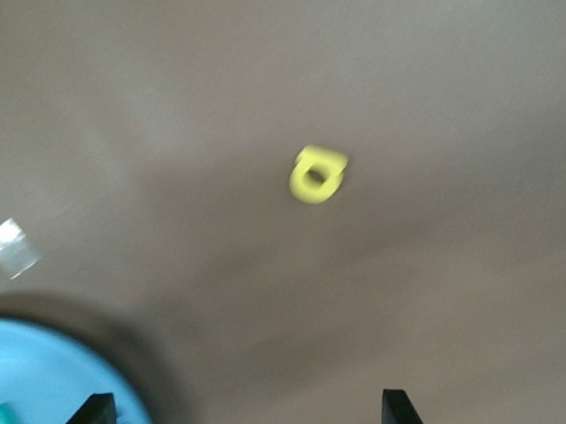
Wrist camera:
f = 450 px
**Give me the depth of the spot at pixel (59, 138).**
~25.0 centimeters

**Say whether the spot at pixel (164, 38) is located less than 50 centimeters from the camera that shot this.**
yes

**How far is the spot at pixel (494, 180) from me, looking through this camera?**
~23.7 centimeters

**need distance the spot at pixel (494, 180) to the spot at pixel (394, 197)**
~5.2 centimeters

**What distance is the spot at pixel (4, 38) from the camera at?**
~24.1 centimeters

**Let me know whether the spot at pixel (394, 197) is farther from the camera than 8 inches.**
yes

